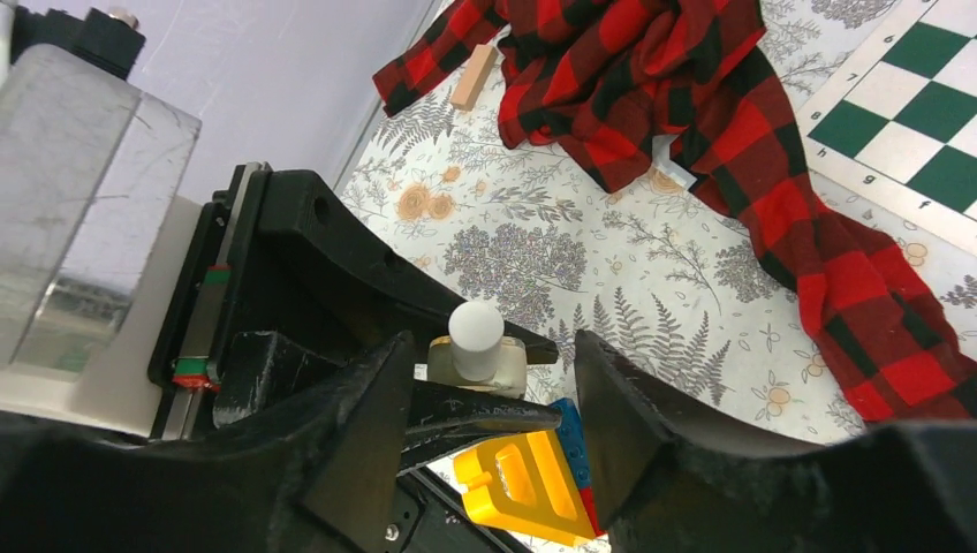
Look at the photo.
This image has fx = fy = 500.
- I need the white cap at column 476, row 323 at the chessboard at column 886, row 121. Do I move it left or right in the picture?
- right
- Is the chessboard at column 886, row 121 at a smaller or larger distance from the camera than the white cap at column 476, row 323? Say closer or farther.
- farther
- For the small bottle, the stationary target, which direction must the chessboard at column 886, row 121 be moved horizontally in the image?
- left
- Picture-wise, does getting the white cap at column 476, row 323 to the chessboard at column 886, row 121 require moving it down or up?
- up
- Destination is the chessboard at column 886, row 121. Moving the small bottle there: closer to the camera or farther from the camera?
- farther
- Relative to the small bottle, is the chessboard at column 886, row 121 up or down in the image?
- up
